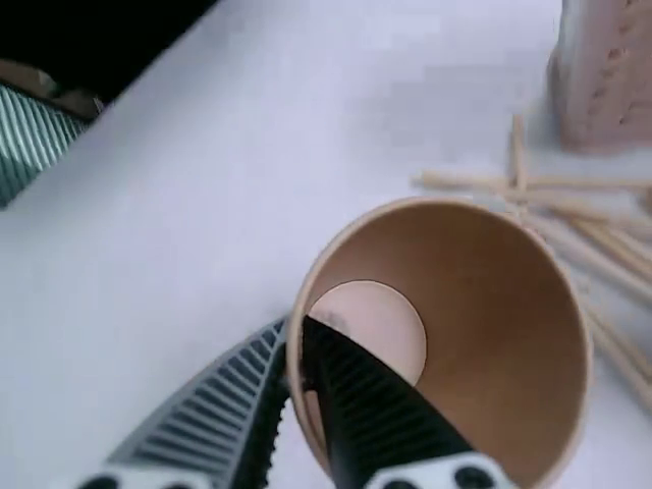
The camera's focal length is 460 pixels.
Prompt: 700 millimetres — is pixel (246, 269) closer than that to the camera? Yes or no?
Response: Yes.

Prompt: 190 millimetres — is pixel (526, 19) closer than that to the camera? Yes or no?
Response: No.

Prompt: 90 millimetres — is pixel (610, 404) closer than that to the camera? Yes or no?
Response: No.

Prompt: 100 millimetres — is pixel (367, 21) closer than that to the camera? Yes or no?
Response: No.

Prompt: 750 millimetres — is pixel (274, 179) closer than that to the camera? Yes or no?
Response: Yes.

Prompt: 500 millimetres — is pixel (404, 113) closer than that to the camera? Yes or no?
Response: Yes.

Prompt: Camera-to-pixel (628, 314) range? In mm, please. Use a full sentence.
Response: The estimated depth of pixel (628, 314) from the camera is 238 millimetres.

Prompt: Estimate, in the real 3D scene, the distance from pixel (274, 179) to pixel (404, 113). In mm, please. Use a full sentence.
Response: The Euclidean distance from pixel (274, 179) to pixel (404, 113) measures 103 millimetres.

